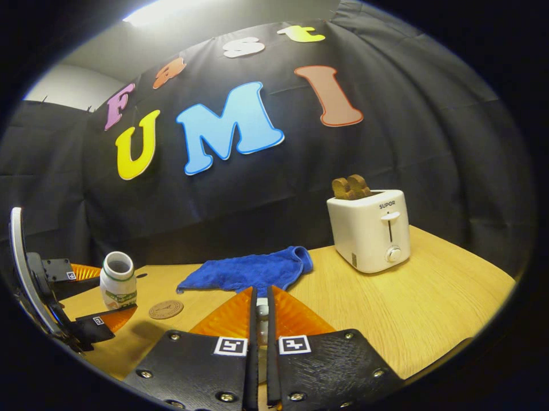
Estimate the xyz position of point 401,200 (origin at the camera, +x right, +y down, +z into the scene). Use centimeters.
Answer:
(24.0, -1.4, 28.4)

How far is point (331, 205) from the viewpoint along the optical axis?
1.494ft

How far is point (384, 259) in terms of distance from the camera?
0.940 ft

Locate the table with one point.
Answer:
[416,308]

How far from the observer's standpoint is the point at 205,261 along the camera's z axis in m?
0.632

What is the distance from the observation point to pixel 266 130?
0.553 metres

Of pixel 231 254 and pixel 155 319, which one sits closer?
pixel 155 319

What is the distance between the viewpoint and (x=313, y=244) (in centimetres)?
57.4

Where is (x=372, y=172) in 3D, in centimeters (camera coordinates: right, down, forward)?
(32.6, -12.3, 53.2)

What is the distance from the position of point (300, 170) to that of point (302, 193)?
0.079 metres

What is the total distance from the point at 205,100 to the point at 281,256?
2.297 feet

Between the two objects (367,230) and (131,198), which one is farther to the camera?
(131,198)

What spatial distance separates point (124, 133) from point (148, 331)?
0.924 meters

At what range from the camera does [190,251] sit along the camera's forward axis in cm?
63.1

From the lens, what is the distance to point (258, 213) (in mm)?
580

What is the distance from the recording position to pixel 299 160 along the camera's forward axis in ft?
1.814

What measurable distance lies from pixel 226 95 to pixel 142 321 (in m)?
0.840

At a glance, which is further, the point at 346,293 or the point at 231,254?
the point at 231,254
